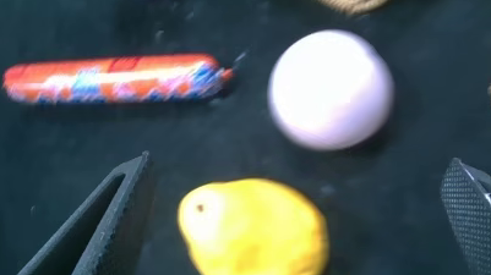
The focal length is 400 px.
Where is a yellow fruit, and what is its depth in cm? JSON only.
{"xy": [252, 246], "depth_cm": 17.6}
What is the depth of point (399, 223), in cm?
23.0
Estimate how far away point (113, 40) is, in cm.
31.1
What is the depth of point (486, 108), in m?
0.24
